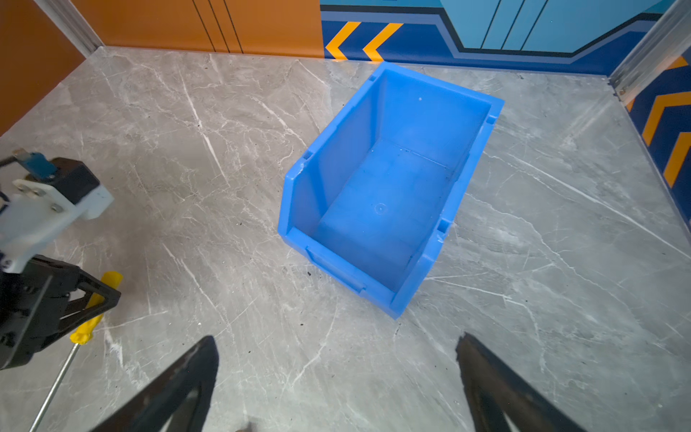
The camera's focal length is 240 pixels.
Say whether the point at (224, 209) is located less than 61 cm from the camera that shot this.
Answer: yes
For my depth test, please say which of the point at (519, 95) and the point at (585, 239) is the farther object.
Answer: the point at (519, 95)
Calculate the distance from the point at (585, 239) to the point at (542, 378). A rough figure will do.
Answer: 17 cm
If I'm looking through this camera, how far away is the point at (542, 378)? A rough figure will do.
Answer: 24 cm
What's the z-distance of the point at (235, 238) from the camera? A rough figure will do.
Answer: 33 cm
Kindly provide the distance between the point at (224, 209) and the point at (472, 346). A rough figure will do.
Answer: 35 cm
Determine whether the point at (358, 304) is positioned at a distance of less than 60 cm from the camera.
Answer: yes
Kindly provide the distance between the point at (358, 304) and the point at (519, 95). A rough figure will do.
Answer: 45 cm
